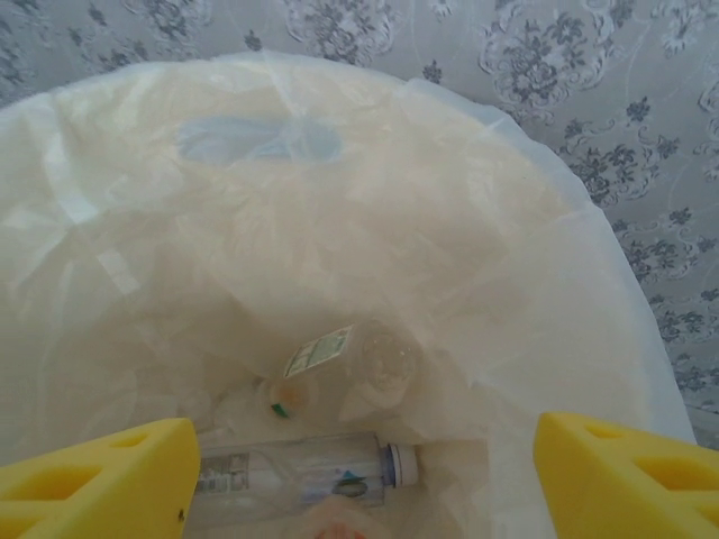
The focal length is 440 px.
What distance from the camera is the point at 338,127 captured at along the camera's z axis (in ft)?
0.71

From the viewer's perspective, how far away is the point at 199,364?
1.138ft

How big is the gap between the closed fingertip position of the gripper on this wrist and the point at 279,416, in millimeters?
304

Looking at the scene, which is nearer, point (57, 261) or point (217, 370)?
point (57, 261)

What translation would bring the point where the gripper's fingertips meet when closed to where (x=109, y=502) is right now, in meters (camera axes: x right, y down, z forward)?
(-0.038, -0.001, -0.030)

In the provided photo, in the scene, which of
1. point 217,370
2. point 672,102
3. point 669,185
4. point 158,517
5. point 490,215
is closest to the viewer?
point 158,517

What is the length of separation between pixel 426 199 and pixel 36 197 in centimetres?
17.9

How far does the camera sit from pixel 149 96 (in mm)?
206

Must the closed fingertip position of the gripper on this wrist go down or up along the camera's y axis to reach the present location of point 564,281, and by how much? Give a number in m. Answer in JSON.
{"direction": "up", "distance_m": 0.032}

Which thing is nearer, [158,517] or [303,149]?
[158,517]

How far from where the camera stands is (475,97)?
262 millimetres

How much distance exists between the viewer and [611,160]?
26.7cm

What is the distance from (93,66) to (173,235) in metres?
0.18

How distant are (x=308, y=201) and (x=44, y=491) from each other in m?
0.20

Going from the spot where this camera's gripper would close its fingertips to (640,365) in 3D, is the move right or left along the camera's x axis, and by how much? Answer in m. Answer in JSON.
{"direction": "right", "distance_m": 0.073}

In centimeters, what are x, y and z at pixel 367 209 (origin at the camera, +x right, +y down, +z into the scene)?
(0.4, -3.4, 24.9)

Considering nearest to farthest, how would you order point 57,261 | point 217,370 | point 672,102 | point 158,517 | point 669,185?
1. point 158,517
2. point 57,261
3. point 672,102
4. point 669,185
5. point 217,370

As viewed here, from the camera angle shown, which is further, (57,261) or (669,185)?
(669,185)

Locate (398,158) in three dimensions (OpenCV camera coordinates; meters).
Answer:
(0.018, -0.054, 0.214)

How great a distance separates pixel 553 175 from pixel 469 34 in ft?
0.40

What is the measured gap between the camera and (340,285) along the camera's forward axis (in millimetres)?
303

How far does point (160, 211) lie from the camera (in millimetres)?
239

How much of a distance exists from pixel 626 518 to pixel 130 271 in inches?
9.90

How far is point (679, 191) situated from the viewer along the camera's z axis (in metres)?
0.27

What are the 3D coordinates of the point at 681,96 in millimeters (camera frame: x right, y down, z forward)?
(169, -92, 229)

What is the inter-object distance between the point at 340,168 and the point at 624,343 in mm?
161

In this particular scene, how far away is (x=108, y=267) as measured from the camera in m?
0.23
